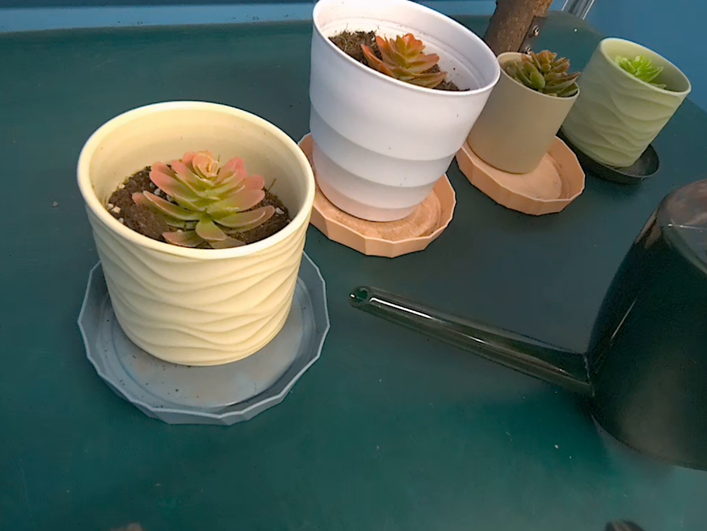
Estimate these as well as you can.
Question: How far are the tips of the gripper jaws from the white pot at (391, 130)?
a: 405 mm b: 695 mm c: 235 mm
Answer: c

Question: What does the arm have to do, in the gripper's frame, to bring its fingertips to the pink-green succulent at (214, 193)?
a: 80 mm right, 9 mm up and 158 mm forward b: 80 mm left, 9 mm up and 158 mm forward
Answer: b

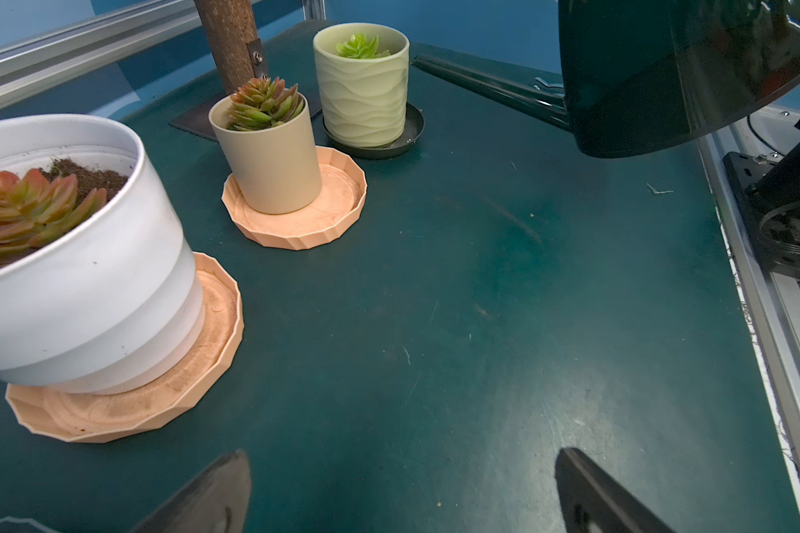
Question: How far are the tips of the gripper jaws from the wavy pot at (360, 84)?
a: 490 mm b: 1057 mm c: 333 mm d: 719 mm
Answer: c

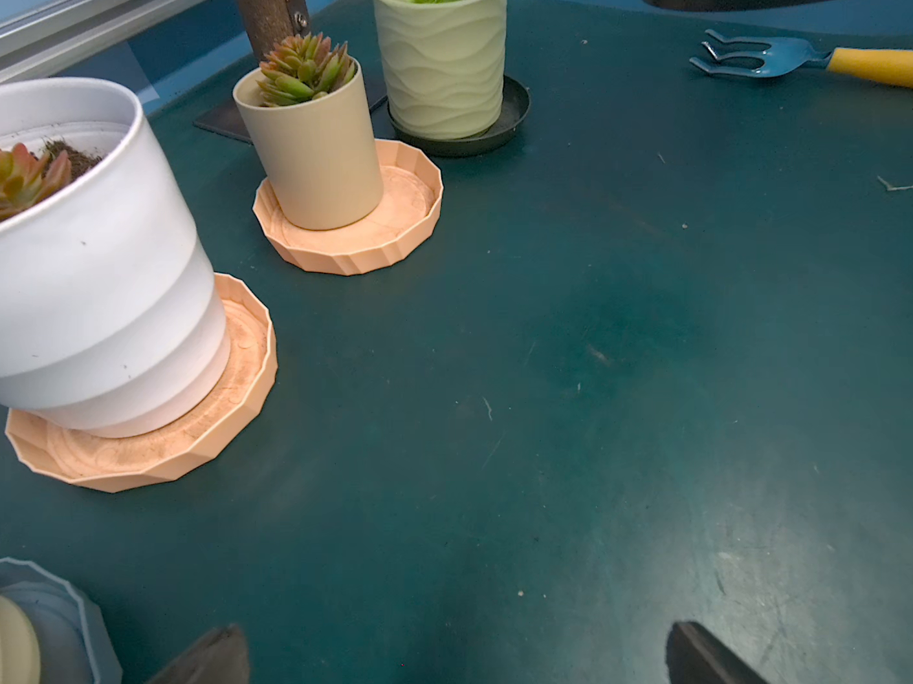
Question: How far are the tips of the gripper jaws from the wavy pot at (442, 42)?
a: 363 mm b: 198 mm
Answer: a

